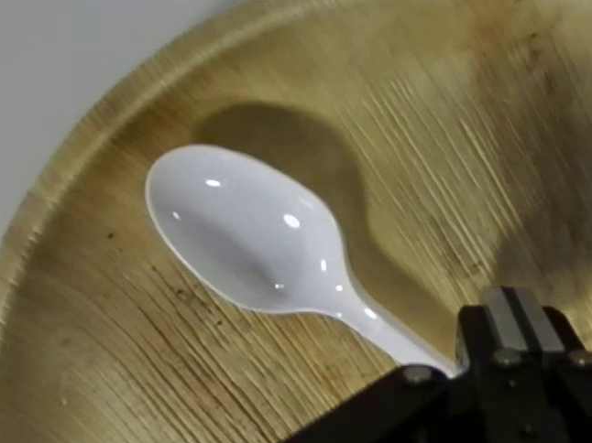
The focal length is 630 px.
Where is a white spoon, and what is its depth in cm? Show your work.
Location: (245, 224)
Edges: (280, 313), (333, 216)
Size in pixels = √((333 − 280)² + (313 − 216)²) = 111 px
True size ≈ 3.1 cm
Distance = focal length × true size ÷ size in pixels = 630 × 3.1 ÷ 111 = 17.6 cm
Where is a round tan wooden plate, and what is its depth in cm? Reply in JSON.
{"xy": [551, 139], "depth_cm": 17.4}
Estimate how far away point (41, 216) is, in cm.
16.5
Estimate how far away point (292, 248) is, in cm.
17.1
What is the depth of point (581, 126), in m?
0.17
